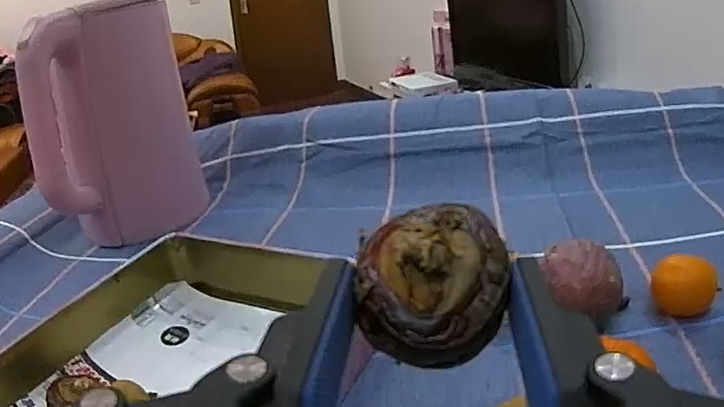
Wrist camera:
Operator: How much is the distance from the tall pink kettle @ [116, 162] to the similar dark fruit @ [434, 271]?
Robot: Close to 37.6 cm.
Operator: 5 cm: is the similar dark fruit @ [434, 271] wider than that? (Y/N)
Robot: N
Operator: Let me know the depth of the tall pink kettle @ [116, 162].
Robot: 37.2 cm or so.
